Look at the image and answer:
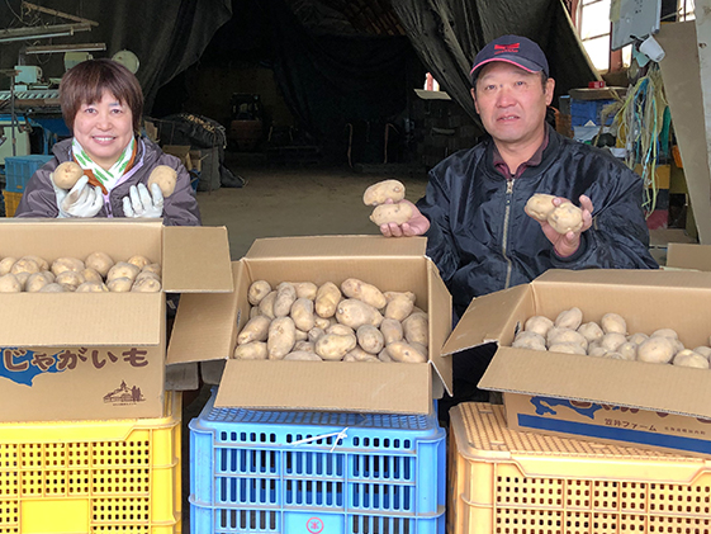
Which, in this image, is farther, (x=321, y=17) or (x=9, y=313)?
(x=321, y=17)

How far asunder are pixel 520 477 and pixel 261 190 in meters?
7.29

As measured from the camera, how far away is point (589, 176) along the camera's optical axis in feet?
6.53

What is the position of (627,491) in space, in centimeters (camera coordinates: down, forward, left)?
(38, 128, -46)

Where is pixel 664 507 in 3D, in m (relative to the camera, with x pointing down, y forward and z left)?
(0.40, 1.27, -0.52)

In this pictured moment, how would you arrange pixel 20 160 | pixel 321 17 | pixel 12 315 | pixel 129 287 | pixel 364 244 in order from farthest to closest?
pixel 321 17, pixel 20 160, pixel 364 244, pixel 129 287, pixel 12 315

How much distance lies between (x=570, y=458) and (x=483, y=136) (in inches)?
338

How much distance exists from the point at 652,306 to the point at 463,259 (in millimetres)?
611

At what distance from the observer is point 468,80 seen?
21.9 feet

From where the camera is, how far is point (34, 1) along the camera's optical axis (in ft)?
21.8

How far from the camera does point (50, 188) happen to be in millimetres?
2074

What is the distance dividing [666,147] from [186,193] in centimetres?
314

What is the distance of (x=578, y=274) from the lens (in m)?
1.65

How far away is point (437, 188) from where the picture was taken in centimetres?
215

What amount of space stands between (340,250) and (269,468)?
0.61 metres

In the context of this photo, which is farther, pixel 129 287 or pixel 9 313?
pixel 129 287

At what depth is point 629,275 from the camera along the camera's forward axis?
1.62 metres

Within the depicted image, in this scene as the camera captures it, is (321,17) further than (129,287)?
Yes

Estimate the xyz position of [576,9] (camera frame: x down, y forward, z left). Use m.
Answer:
(-2.98, 8.79, -2.55)

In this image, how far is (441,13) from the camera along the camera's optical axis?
20.7 feet

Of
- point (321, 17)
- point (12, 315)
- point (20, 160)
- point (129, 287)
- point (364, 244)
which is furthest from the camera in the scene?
point (321, 17)

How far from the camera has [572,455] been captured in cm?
129

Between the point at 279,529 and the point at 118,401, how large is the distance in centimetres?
38
